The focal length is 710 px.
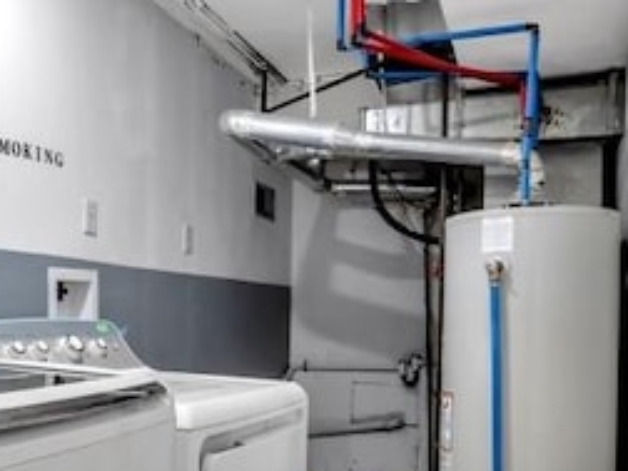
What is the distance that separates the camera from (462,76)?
3019 mm

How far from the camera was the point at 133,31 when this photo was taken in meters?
2.85

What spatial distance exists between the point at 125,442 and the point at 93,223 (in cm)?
150

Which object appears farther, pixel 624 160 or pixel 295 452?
pixel 624 160

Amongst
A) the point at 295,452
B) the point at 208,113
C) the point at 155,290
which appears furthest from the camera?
the point at 208,113

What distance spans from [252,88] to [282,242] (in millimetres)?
1007

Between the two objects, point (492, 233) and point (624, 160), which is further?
point (624, 160)

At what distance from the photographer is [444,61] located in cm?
302

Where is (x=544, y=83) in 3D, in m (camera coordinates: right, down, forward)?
(0.86, -0.57, 3.13)

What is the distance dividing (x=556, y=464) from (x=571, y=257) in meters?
0.62

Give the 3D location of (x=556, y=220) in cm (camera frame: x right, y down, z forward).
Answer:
(69, -3, 231)

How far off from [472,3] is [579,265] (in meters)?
0.87

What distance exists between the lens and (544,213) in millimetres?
2327

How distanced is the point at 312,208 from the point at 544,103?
75.4 inches

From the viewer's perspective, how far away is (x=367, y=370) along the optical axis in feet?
15.0

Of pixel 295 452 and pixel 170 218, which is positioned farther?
pixel 170 218

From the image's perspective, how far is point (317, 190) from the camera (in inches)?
181

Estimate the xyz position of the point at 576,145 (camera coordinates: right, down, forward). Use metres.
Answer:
(1.00, -0.33, 3.17)

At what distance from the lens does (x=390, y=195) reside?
4398mm

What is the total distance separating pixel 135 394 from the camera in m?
1.19

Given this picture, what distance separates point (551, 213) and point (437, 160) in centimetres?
77

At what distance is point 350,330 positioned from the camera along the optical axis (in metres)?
4.63

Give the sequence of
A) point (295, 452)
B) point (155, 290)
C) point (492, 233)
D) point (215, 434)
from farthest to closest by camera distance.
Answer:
point (155, 290), point (492, 233), point (295, 452), point (215, 434)
